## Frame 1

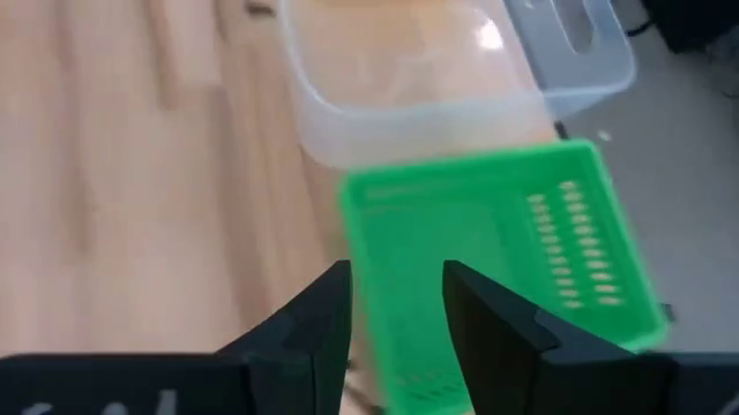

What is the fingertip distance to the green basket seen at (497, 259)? 15.3 centimeters.
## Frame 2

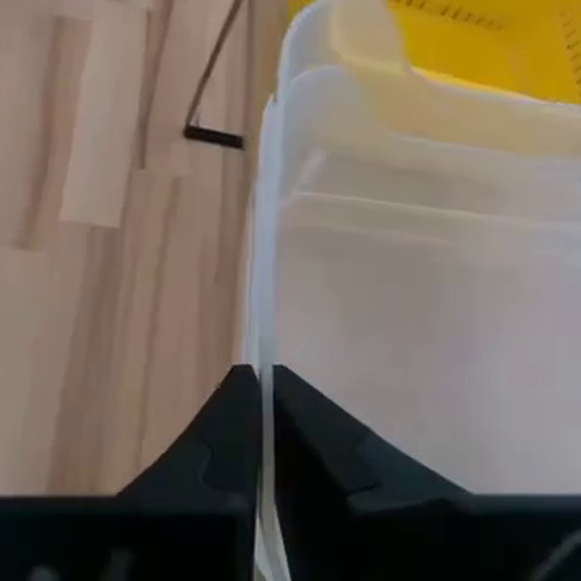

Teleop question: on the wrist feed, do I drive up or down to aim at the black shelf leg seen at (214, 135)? Up.
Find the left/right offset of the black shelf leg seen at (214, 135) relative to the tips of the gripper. 1.2 centimeters to the left.
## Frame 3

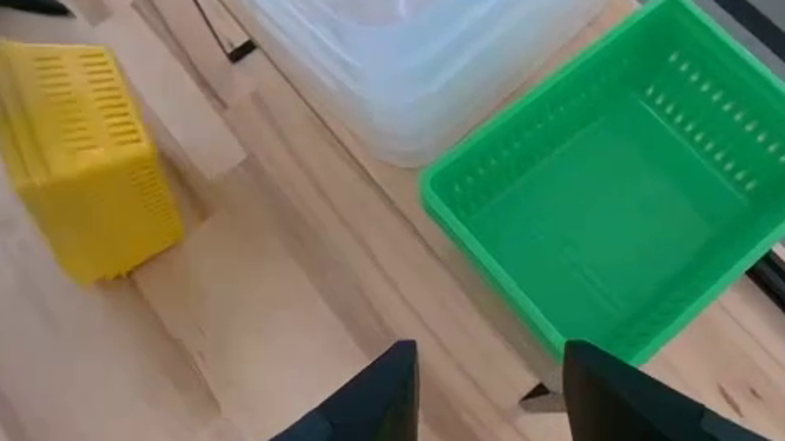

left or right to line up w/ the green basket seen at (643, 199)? Right.
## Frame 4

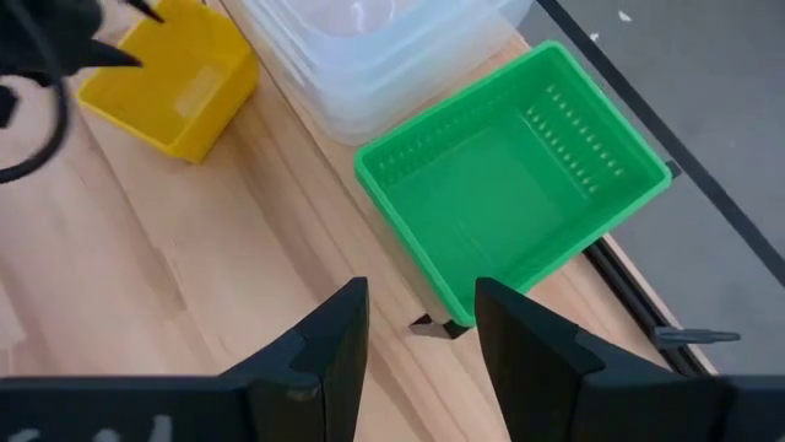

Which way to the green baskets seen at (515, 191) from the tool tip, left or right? Right.
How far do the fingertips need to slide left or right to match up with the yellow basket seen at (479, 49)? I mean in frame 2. 13.6 centimeters to the right.
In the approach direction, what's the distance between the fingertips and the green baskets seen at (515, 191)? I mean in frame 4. 17.3 centimeters.
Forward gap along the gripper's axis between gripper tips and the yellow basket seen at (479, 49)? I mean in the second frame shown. 22.5 centimeters.
